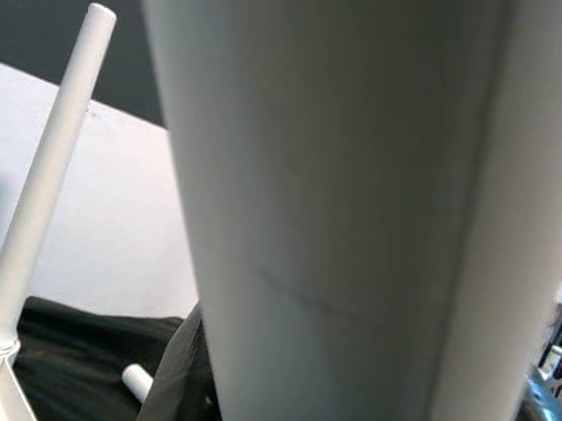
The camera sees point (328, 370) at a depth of 60 mm.
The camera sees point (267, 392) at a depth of 65 mm.
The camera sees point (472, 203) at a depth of 52 mm.
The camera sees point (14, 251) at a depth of 526 mm.
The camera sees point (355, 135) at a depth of 50 mm.
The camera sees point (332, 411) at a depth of 62 mm.
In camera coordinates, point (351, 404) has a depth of 61 mm.
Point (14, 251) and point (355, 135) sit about 602 mm from each other.
